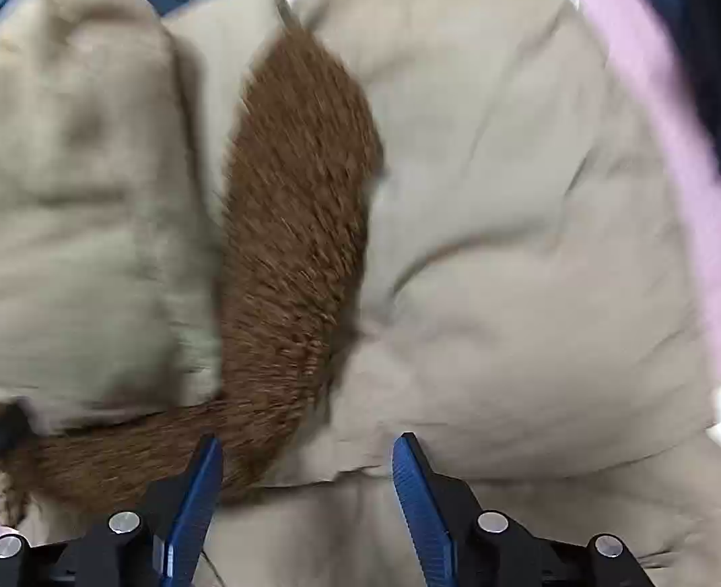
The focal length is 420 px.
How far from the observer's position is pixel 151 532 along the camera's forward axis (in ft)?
0.215

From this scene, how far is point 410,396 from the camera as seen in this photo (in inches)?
5.85

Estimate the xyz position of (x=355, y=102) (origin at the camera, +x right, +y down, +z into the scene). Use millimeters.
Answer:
(0, -74, 149)

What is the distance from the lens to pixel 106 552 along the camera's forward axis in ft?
0.179

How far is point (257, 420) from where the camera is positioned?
0.493 feet

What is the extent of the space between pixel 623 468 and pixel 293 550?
5.89 inches

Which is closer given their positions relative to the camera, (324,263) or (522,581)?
(522,581)

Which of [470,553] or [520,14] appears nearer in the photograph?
[470,553]

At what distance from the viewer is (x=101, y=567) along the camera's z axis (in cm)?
5.1

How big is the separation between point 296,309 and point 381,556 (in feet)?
0.361

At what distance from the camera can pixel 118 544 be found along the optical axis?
0.189 feet

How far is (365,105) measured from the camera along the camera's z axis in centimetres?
15.0

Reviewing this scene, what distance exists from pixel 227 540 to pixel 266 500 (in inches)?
1.40

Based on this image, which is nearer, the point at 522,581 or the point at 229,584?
the point at 522,581

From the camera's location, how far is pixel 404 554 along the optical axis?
0.148 metres

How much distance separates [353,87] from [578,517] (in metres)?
0.188

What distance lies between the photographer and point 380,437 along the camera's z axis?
0.500 feet

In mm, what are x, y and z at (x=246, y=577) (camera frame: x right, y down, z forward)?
(-54, 142, 167)

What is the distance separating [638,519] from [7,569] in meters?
0.197

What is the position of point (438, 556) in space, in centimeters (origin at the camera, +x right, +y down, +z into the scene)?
(1.8, 5.3, 7.2)
